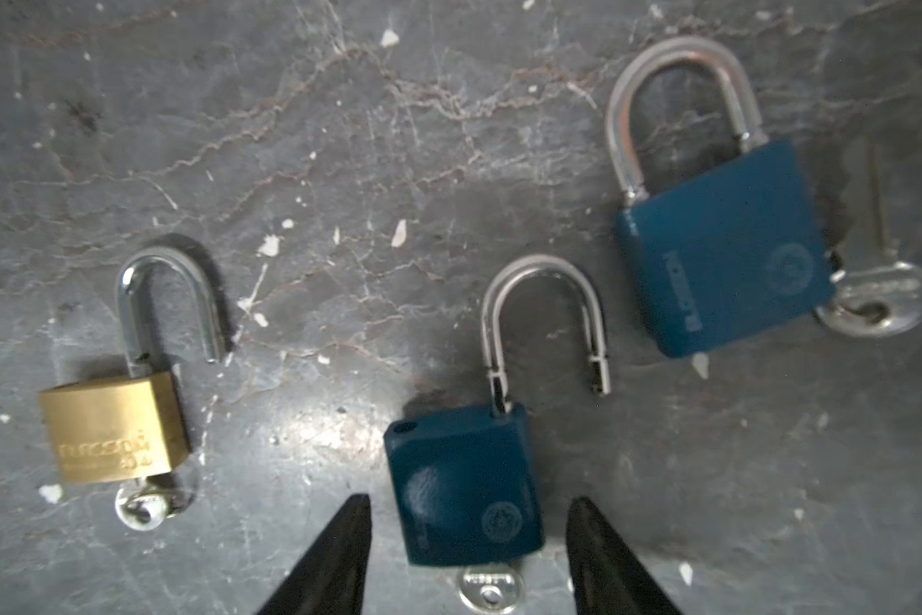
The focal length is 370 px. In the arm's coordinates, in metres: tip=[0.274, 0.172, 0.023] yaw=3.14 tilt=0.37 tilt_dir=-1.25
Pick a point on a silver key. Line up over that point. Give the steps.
Silver key: at (881, 299)
Going straight down, the gripper lands at: (465, 513)
Error right in the picture ~ 0.099 m
Error up in the picture ~ 0.050 m
Picture right, in the arm's axes = (cos(yaw), sin(yaw)) = (cos(3.14), sin(3.14)) = (-1.000, 0.002)
Picture up, in the arm's axes = (-sin(yaw), cos(yaw)) = (-0.002, -1.000)
Move = error right * picture right + error up * picture up = 0.099 * (-1.000, 0.002) + 0.050 * (-0.002, -1.000) = (-0.099, -0.050) m
New position = tip + move = (0.274, 0.172) + (-0.099, -0.050) = (0.175, 0.122) m
Distance to move = sqrt((-0.099)**2 + (-0.050)**2) = 0.111 m
Lined up before moving (within 0.02 m)? 0.111 >= 0.02, so no
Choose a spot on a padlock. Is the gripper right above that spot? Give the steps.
Padlock: at (723, 247)
Going straight down, the gripper lands at: (465, 513)
Error right in the picture ~ 0.057 m
Error up in the picture ~ 0.062 m
Picture right, in the arm's axes = (cos(yaw), sin(yaw)) = (cos(3.14), sin(3.14)) = (-1.000, 0.002)
Picture up, in the arm's axes = (-sin(yaw), cos(yaw)) = (-0.002, -1.000)
Move = error right * picture right + error up * picture up = 0.057 * (-1.000, 0.002) + 0.062 * (-0.002, -1.000) = (-0.057, -0.062) m
New position = tip + move = (0.274, 0.172) + (-0.057, -0.062) = (0.217, 0.110) m
Distance to move = sqrt((-0.057)**2 + (-0.062)**2) = 0.084 m
Lined up (within 0.02 m)? 0.084 >= 0.02, so no
